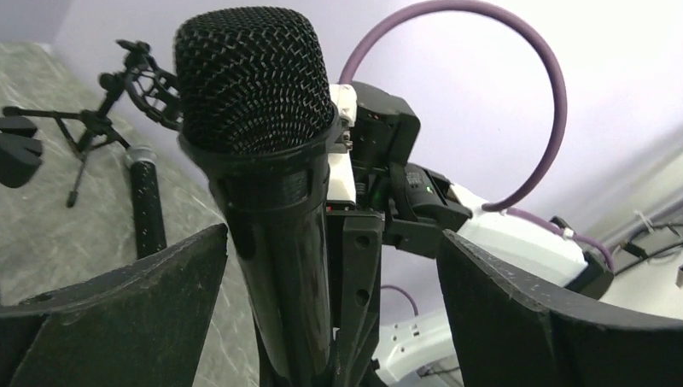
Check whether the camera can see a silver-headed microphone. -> yes
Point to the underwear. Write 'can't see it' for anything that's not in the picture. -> can't see it
